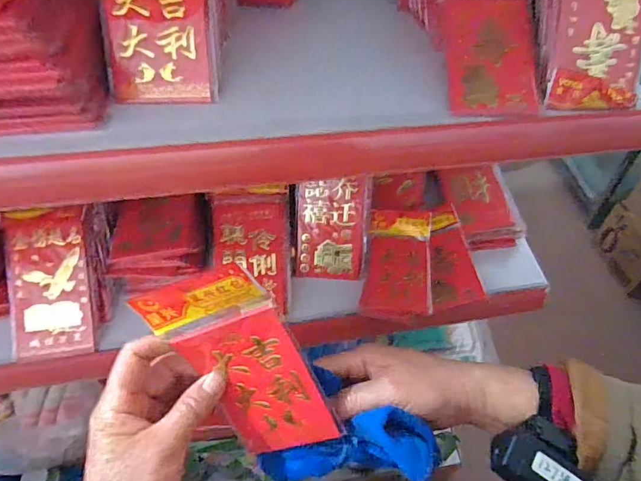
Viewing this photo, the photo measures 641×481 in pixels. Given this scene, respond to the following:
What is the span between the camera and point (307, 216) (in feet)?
2.041

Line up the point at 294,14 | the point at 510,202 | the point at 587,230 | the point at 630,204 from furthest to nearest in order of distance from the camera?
the point at 587,230, the point at 630,204, the point at 510,202, the point at 294,14

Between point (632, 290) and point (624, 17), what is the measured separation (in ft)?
5.072

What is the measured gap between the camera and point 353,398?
337 millimetres

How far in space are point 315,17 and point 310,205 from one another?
0.238m

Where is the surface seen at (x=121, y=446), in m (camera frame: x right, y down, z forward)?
(-0.121, 0.127, 0.302)

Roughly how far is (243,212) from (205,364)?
0.310 metres

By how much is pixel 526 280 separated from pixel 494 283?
49mm

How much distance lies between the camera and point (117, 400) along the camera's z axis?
31.5 cm

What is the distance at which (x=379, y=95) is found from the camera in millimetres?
630

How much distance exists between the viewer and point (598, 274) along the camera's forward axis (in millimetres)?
1722

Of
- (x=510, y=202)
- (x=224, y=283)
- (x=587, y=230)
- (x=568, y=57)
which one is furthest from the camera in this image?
(x=587, y=230)

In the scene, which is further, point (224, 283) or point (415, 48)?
point (415, 48)

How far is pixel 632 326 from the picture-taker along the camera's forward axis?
5.169 ft

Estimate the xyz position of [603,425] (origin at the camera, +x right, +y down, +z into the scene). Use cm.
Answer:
(20.0, 13.1, 30.2)

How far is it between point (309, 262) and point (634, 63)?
0.432 metres

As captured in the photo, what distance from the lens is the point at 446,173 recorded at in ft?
2.222

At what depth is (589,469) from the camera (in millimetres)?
304

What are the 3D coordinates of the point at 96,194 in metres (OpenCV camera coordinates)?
(-0.206, -0.044, 0.454)

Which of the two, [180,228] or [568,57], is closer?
[568,57]

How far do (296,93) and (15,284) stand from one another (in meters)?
0.410

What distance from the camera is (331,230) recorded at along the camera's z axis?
62.2 cm

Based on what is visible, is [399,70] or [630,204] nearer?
[399,70]
